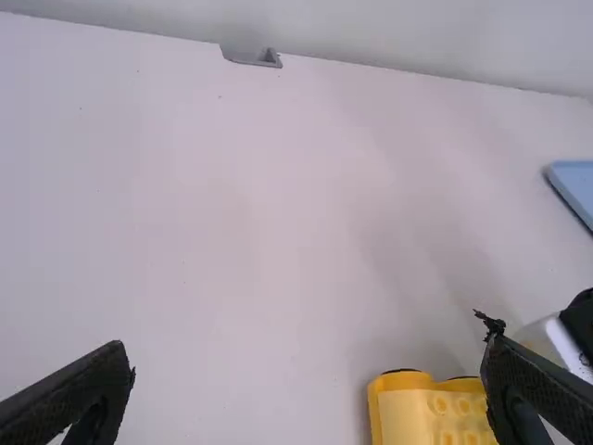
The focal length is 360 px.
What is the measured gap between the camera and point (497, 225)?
0.384 m

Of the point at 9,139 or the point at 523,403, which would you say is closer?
the point at 523,403

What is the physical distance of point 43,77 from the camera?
26.9cm

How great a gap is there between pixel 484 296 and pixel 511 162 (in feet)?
0.827

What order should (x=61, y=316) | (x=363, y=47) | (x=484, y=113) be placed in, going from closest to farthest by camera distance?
(x=61, y=316), (x=363, y=47), (x=484, y=113)

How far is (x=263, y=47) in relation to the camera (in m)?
0.420

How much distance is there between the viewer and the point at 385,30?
470 millimetres

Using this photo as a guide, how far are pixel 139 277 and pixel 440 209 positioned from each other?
0.924 feet

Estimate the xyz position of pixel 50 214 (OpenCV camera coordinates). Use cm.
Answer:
(-15.2, -0.7, 21.4)

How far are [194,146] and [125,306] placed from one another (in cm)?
13.9

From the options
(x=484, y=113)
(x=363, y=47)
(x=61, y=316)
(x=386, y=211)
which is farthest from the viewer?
(x=484, y=113)

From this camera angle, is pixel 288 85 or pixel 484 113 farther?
pixel 484 113

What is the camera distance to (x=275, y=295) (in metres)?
0.240

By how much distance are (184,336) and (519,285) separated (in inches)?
12.02

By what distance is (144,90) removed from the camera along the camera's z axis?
301mm

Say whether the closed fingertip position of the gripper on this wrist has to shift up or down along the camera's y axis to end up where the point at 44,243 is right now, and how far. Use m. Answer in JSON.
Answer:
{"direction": "up", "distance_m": 0.025}

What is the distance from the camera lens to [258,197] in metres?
0.282

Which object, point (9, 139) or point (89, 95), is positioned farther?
point (89, 95)

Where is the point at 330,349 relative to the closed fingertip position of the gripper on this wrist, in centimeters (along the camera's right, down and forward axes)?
(1.6, 4.5, 13.8)

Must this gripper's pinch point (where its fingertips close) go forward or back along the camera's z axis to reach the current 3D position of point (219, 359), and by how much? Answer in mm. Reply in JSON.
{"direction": "forward", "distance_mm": 109}

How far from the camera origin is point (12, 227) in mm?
202

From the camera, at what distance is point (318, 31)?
17.19 inches

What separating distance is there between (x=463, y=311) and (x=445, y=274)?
0.033 metres

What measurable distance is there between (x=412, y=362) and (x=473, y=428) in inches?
2.41

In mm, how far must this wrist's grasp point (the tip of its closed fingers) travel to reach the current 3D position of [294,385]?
131

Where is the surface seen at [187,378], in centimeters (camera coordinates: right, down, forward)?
(-6.3, 8.2, 19.3)

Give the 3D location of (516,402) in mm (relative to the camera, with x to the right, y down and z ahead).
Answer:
(48, 40, 81)
